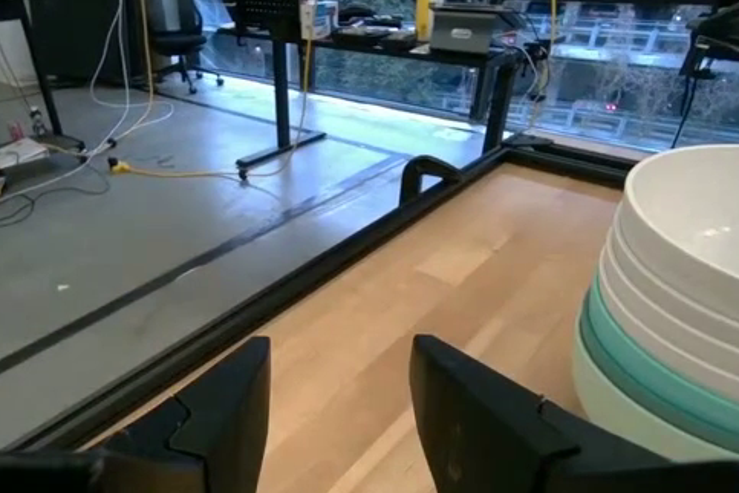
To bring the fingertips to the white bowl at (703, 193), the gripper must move 22.6 cm right, 0.2 cm up and 19.0 cm forward.
